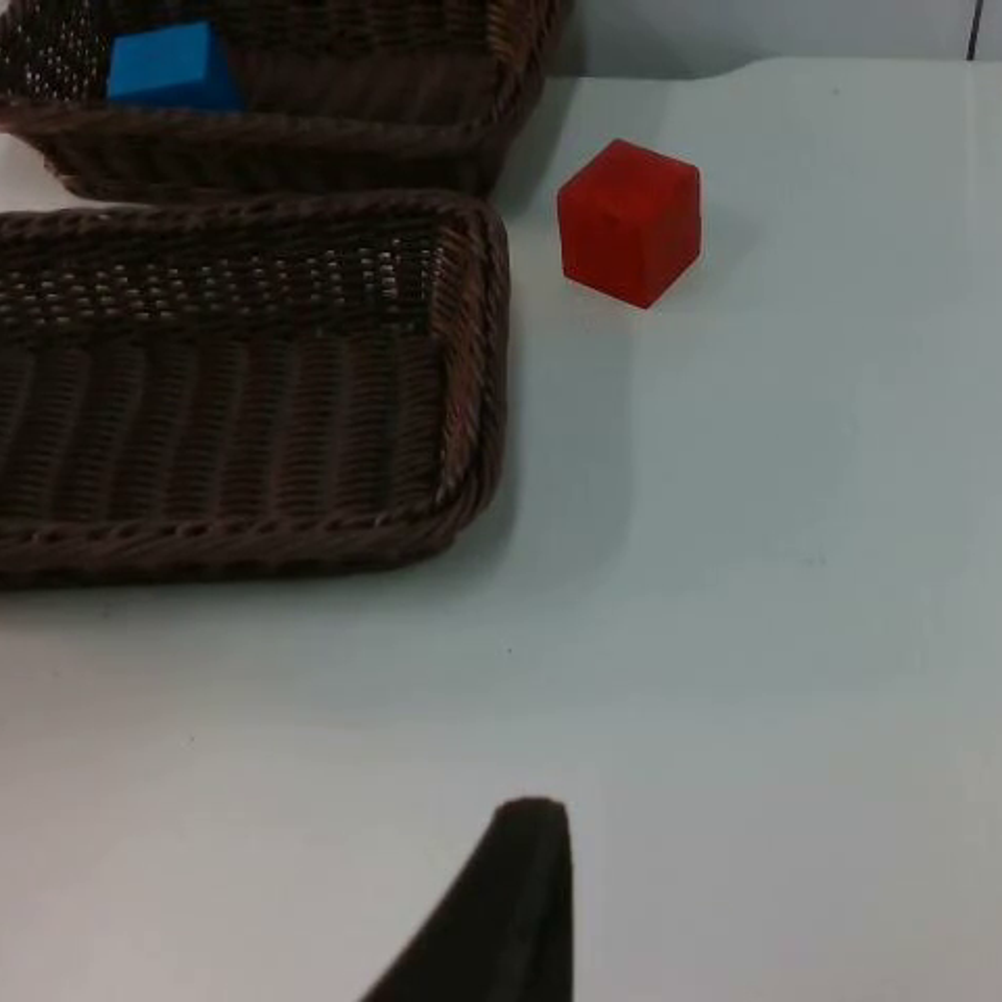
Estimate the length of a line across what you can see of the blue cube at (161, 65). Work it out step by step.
Real size ≈ 5.6 cm
Endpoints: (111, 65), (228, 65)
Size in the image = 228 − 111 = 117 px
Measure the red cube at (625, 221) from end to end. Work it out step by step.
Real size ≈ 7.5 cm
Endpoints: (557, 197), (701, 248)
Size in the image = √((701 − 557)² + (248 − 197)²) = 153 px
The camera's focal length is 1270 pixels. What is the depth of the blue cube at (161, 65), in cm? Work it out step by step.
Depth = focal length × real size ÷ size in the image = 1270 × 5.6 ÷ 117 = 60.8 cm
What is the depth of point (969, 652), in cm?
46.1
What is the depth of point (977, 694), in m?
0.449
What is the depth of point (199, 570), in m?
0.484
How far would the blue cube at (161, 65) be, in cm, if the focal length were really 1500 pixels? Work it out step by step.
Depth = focal length × real size ÷ size in the image = 1500 × 5.6 ÷ 117 = 71.8 cm
